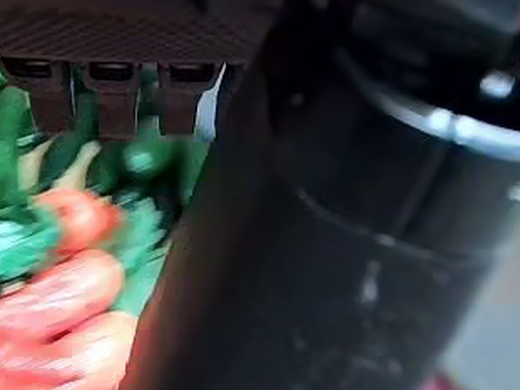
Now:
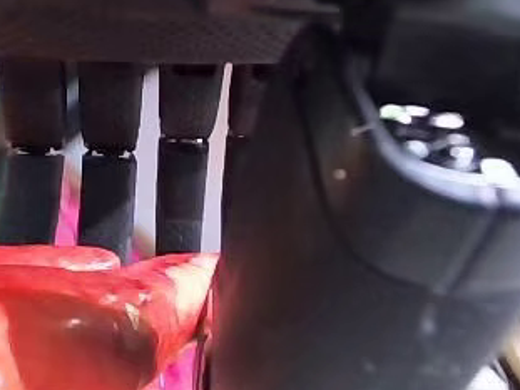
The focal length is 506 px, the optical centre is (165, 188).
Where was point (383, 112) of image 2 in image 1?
moved
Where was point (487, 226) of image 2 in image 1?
on the gripper
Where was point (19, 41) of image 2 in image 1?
on the gripper
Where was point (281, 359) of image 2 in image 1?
on the gripper
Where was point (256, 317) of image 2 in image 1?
on the gripper
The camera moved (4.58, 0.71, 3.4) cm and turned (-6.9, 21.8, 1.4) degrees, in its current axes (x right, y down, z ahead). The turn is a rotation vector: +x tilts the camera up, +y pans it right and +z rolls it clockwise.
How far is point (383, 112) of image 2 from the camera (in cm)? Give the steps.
Same point in image 1: it moved, so can't triangulate
Depth: about 4.8 cm
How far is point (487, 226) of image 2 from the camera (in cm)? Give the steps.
Same point in image 1: it moves with the camera, so can't triangulate
Depth: about 4.4 cm
